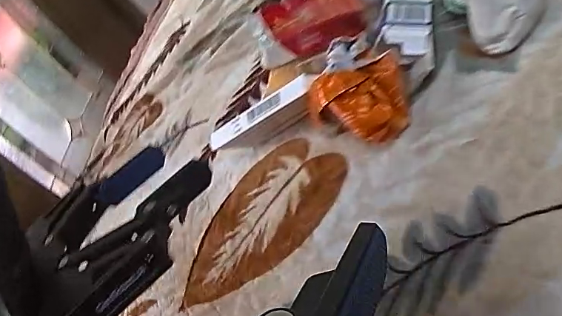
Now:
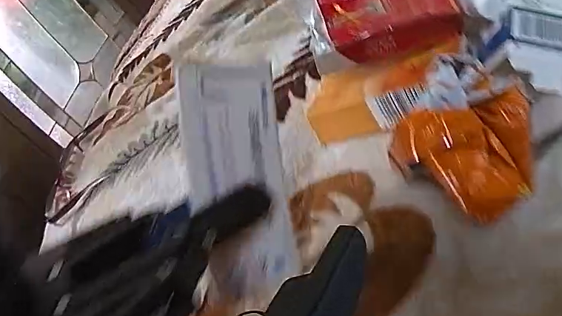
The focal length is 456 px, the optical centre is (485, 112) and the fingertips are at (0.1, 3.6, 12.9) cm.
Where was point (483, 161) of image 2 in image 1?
[367, 102]
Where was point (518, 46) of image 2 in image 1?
[391, 27]
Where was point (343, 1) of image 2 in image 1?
[281, 14]
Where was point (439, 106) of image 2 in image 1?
[333, 70]
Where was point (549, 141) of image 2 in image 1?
[420, 89]
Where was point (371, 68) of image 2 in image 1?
[303, 59]
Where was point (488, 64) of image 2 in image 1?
[374, 43]
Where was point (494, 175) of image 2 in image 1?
[375, 109]
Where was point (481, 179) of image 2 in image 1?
[366, 113]
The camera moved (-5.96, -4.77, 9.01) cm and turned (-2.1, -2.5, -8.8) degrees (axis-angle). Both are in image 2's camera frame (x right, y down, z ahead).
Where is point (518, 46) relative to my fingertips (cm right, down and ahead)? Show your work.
In image 1: (391, 27)
Lens distortion: small
Without the rotation = (391, 27) rotated by (2.1, 2.5, 8.8) degrees = (426, -2)
Parallax in x = 426 - 518 = -92 px
Pixels from centre = 426 - 485 = -59 px
Depth = (focal length × move right - pixels from centre × move ahead) / parallax = (456 × (-5.96) - (-59) × 9.01) / (-92) = (-2717.76 - (-531.59)) / (-92) = -2186.17 / (-92) = 23.8 cm
Right of the camera = (x - centre x) × depth / focal length = (518 - 485) × 23.8 / 456 = 1.7 cm
Down from the camera = (y - centre y) × depth / focal length = (46 - 112) × 23.8 / 456 = -3.4 cm
Offset = (right, down, depth) - fingertips = (1.7, -3.4, 23.8) - (0.1, 3.6, 12.9) = (1.6, -7.0, 10.9) cm
Between the fingers? no
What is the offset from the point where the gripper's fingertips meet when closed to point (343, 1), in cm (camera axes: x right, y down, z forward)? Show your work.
In image 1: (281, 14)
Lens distortion: too large to triangulate
Estimated depth ≈ 25.3 cm
Right of the camera ≈ -8.3 cm
Down from the camera ≈ -6.6 cm
Offset = (right, down, depth) - fingertips = (-8.3, -6.6, 25.3) - (0.1, 3.6, 12.9) = (-8.4, -10.2, 12.4) cm
Between the fingers? no
